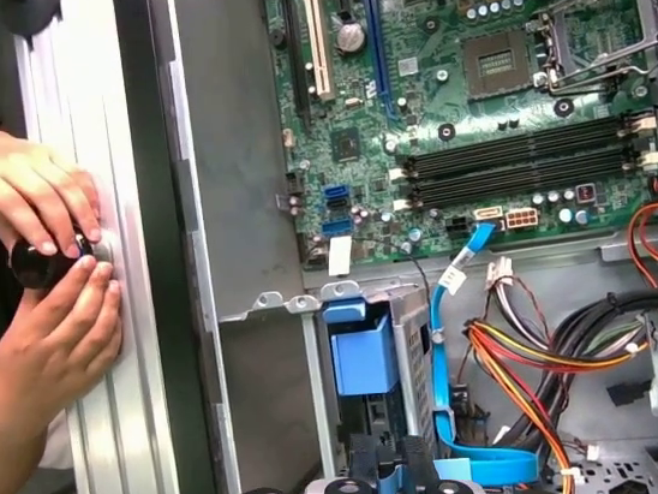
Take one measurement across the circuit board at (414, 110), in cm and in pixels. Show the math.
True size ~ 24.6 cm
Edges: (281, 125), (648, 86)
Apparent size = sqrt((648 - 281)**2 + (125 - 86)**2) = 369 px
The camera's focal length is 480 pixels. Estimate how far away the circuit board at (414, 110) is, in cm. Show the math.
Distance = focal length * true size / apparent size = 480 * 24.6 / 369 = 32.0 cm
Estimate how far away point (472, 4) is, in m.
0.313
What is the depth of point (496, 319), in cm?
32.8
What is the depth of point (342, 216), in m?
0.346
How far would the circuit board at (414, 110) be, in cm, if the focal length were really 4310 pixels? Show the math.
Distance = focal length * true size / apparent size = 4310 * 24.6 / 369 = 287.3 cm
